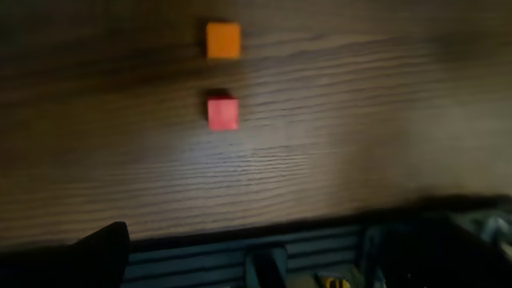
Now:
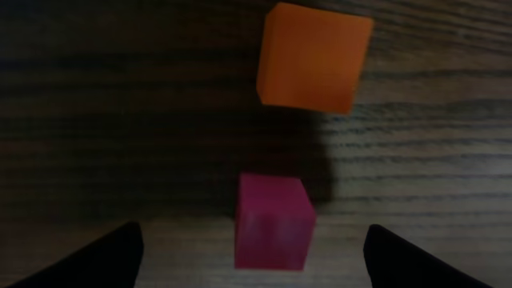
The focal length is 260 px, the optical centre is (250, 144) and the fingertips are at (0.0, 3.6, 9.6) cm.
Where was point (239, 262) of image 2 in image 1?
[211, 127]
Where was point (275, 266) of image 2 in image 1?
[226, 127]
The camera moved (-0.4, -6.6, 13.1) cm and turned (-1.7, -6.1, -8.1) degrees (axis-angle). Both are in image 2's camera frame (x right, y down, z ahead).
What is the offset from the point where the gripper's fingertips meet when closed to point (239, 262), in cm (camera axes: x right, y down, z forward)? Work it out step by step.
In image 1: (211, 127)
Lens distortion: small
With the camera's turn undone = (211, 127) rotated by (1.7, 6.1, 8.1) degrees = (242, 116)
Disparity in y = 116 - 262 = -146 px
Pixels from centre = 116 - 144 = -28 px
Depth = (focal length × move down - pixels from centre × move ahead) / disparity = (260 × (-6.6) - (-28) × 13.1) / (-146) = (-1716 - (-366.8)) / (-146) = -1349.2 / (-146) = 9.2 cm
Right of the camera = (x - centre x) × depth / focal length = (239 - 250) × 9.2 / 260 = -0.4 cm
Down from the camera = (y - centre y) × depth / focal length = (262 - 144) × 9.2 / 260 = 4.2 cm
From the fingertips = (right, down, depth) - fingertips = (-0.4, 4.2, 9.2) - (0.0, 3.6, 9.6) = (-0.4, 0.6, -0.4) cm
Between the fingers? yes
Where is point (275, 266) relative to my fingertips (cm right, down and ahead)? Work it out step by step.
In image 1: (226, 127)
Lens distortion: small
With the camera's turn undone = (226, 127) rotated by (1.7, 6.1, 8.1) degrees = (257, 118)
Disparity in y = 118 - 266 = -148 px
Pixels from centre = 118 - 144 = -26 px
Depth = (focal length × move down - pixels from centre × move ahead) / disparity = (260 × (-6.6) - (-26) × 13.1) / (-148) = (-1716 - (-340.6)) / (-148) = -1375.4 / (-148) = 9.3 cm
Right of the camera = (x - centre x) × depth / focal length = (275 - 250) × 9.3 / 260 = 0.9 cm
Down from the camera = (y - centre y) × depth / focal length = (266 - 144) × 9.3 / 260 = 4.4 cm
From the fingertips = (right, down, depth) - fingertips = (0.9, 4.4, 9.3) - (0.0, 3.6, 9.6) = (0.9, 0.8, -0.3) cm
Between the fingers? yes
